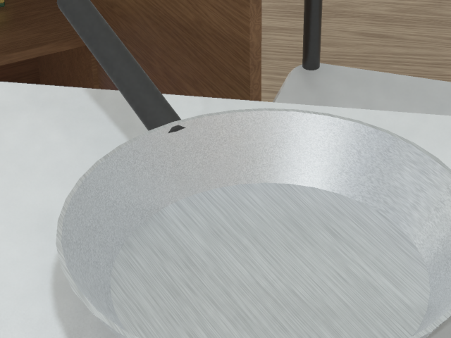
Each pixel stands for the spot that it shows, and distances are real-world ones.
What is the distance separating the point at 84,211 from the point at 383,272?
0.589ft

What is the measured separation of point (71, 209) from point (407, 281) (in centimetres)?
19.9

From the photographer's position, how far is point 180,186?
0.680 metres

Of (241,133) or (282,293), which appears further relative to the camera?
(241,133)

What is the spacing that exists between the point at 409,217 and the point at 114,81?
0.223 meters

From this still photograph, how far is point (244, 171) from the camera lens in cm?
69.3

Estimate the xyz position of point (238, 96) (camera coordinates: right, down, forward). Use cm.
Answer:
(1.4, -7.9, 114.3)

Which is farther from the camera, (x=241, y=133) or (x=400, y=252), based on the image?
(x=241, y=133)

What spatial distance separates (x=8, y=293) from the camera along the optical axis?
0.613 metres

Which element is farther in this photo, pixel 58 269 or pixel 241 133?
pixel 241 133

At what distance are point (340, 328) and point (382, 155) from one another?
5.33 inches

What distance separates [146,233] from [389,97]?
99.7 cm

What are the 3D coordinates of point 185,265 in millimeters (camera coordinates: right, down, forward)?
(-24, 57, 626)

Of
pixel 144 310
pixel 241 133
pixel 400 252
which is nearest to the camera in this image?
pixel 144 310

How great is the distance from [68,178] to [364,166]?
0.198m

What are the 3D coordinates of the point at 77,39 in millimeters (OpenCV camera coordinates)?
(-210, -185, 1498)

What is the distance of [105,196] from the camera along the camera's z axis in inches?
25.21

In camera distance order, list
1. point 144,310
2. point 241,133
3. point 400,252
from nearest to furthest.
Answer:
1. point 144,310
2. point 400,252
3. point 241,133

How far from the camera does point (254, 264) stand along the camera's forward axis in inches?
24.63

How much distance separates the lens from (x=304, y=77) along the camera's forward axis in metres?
1.648

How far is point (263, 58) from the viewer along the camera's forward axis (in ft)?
8.704

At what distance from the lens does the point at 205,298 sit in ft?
1.974

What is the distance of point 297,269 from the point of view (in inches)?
24.47
